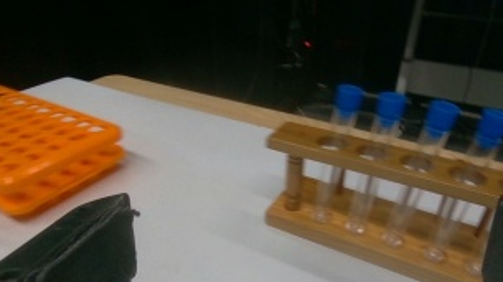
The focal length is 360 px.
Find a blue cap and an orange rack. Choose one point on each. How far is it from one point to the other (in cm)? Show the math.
Blue cap: pixel (497, 122), depth ≈ 20.2 cm
Orange rack: pixel (23, 150), depth ≈ 32.6 cm
Difference in the image plane ≈ 35.4 cm
Depth difference = 32.6 - 20.2 = 12.4 cm
Straight-line distance = √(difference in the image plane² + depth difference²) = √(35.4² + 12.4²) = 37.5 cm
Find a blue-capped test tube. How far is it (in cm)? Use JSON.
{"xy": [442, 109], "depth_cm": 21.1}
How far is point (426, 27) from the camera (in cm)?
163.8
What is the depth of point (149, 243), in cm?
29.5
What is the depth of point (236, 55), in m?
1.563
